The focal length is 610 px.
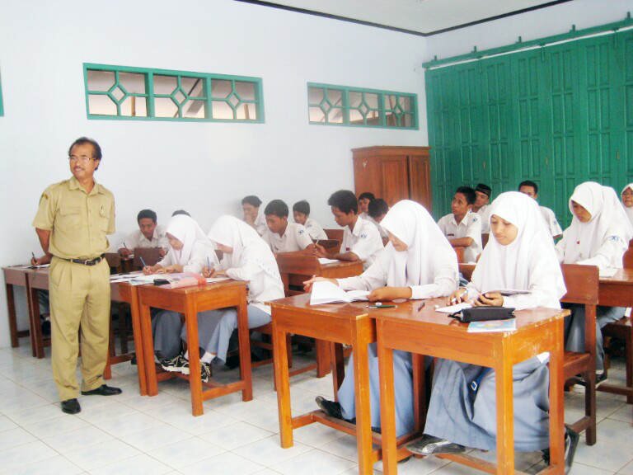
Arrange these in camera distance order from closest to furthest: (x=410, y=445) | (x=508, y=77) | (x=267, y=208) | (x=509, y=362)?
(x=509, y=362) < (x=410, y=445) < (x=267, y=208) < (x=508, y=77)

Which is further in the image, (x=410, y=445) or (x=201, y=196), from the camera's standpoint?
(x=201, y=196)

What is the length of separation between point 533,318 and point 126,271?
4.52 metres

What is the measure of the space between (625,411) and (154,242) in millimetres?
4405

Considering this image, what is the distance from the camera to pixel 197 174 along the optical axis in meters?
6.63

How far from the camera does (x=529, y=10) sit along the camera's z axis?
796 cm

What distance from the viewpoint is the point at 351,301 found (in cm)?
268

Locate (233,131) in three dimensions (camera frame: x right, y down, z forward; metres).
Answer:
(-0.94, -1.20, 6.90)

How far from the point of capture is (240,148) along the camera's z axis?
6.96 m

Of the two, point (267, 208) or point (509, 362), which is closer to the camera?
point (509, 362)

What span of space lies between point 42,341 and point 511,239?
403 cm

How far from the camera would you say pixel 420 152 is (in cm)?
848

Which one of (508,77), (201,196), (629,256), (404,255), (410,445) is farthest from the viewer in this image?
(508,77)

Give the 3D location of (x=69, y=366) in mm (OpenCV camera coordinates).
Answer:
(-1452, 759, 3576)

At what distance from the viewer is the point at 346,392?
2.74 metres

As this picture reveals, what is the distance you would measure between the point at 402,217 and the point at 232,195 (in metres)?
4.27

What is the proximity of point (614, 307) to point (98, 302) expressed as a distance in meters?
2.95

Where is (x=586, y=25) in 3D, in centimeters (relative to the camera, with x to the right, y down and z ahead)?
(333, -262, 750)

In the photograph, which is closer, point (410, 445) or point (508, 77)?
point (410, 445)

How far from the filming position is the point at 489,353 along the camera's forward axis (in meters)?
2.00

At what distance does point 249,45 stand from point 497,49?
3471 mm

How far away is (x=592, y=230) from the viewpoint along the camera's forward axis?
13.0 feet

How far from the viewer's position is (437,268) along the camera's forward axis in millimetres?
2855
